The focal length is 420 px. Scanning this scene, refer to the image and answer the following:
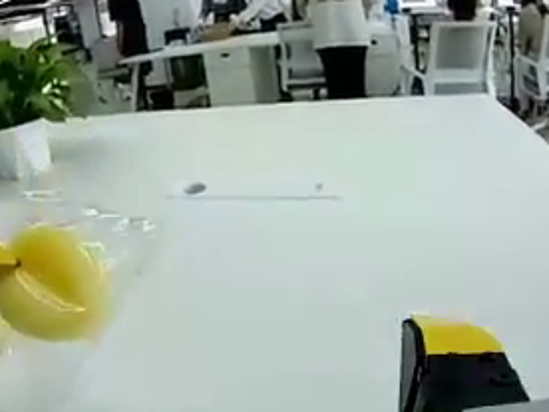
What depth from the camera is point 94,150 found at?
3.248 ft

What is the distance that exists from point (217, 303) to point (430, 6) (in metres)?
3.162

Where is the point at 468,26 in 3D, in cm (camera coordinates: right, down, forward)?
(110.3, -87.2, 194.1)

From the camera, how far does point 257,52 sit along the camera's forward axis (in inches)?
130.00

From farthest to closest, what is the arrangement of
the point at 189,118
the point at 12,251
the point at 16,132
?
the point at 189,118
the point at 16,132
the point at 12,251

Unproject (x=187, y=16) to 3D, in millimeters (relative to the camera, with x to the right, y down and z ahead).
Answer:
(-1040, -2440, 4949)

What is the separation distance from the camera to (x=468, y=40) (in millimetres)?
1998

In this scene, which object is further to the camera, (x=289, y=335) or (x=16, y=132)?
(x=16, y=132)

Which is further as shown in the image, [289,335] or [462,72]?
[462,72]

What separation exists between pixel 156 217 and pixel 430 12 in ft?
9.882

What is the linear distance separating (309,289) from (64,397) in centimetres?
26.9

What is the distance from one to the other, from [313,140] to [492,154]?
384 millimetres

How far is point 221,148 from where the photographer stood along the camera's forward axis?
902 mm

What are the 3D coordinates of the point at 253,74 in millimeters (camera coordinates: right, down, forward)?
(-144, -1038, 3236)

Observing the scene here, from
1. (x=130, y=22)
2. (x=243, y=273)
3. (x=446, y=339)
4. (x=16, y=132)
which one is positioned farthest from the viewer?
(x=130, y=22)

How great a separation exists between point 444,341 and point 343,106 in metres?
1.063

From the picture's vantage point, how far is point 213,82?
10.624ft

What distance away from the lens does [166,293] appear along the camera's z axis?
46.0 centimetres

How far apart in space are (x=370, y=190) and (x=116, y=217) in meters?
0.408

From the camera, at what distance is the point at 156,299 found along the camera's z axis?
45.0 centimetres

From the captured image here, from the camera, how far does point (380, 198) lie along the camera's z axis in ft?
2.057

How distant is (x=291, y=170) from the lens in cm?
75.3
